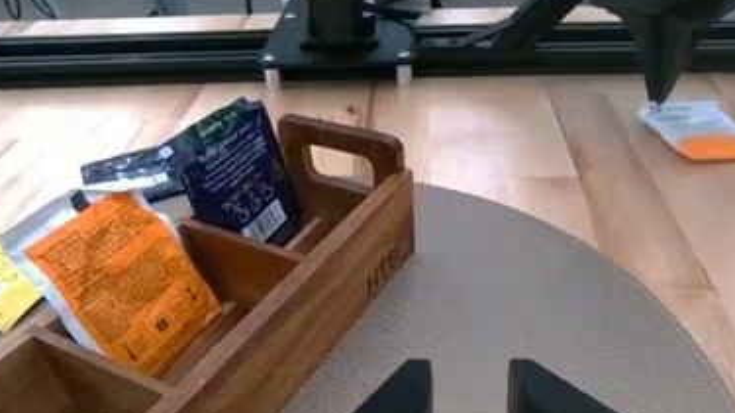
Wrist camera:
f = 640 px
Horizontally, the dark blue packet near column 242, row 163 falls on this side of the gripper in the photo: left
Best lateral move for the gripper to clear the orange packet near column 134, row 280: right.
For the orange packet near column 134, row 280 versus the dark blue packet near column 242, row 163 in the camera frame, the vertical direction is down.
